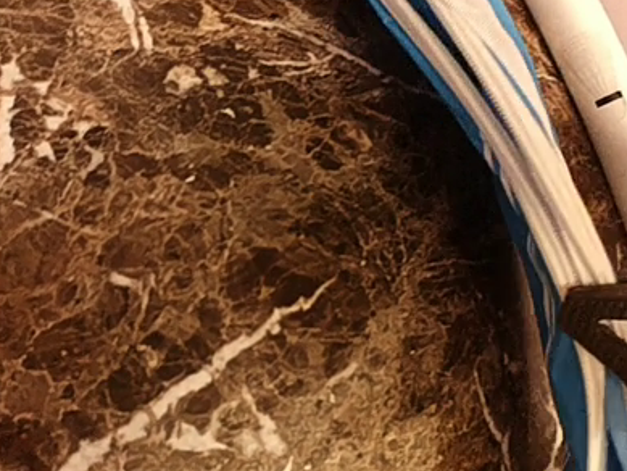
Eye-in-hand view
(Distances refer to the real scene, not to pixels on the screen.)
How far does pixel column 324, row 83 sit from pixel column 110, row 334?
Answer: Straight line: 15.3cm.
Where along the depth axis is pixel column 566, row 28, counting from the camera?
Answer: About 42.9cm.
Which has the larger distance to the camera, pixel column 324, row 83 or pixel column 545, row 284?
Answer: I think pixel column 324, row 83.
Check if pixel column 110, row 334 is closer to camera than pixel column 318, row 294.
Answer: Yes
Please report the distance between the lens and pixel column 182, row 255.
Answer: 18.3cm, roughly.
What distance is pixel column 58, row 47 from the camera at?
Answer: I'd estimate 17.2cm.
